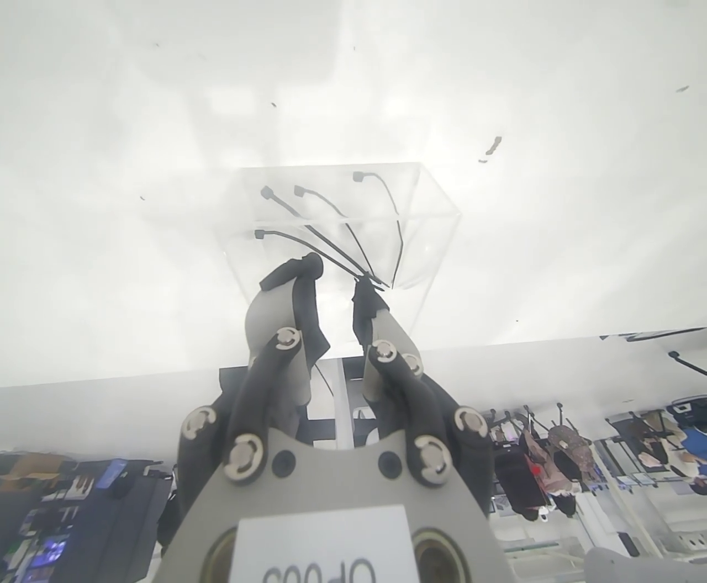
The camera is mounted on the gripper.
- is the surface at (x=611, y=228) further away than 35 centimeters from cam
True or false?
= False.
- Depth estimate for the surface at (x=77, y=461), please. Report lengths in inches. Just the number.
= 119.0
